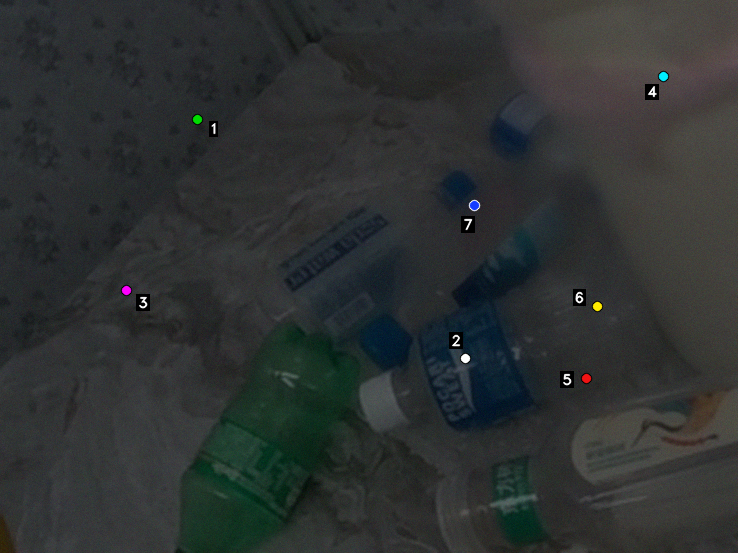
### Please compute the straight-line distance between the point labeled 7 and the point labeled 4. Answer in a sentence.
The straight-line distance between the point labeled 7 and the point labeled 4 is 281 mm.

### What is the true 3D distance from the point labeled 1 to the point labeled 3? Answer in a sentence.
The distance of the point labeled 1 from the point labeled 3 is about 244 mm.

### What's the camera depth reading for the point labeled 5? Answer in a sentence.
The scene depth at the point labeled 5 is 470 mm.

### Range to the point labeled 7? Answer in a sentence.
The depth of the point labeled 7 is 558 mm.

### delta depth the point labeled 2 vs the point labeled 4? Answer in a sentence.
Measured from the camera, the point labeled 2 sits behind the point labeled 4 by 181 mm.

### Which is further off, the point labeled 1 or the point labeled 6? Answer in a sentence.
Comparing the point labeled 6 and the point labeled 1, the more distant object is the point labeled 1.

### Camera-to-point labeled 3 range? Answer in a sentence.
In this image, the depth of the point labeled 3 is roughly 758 mm.

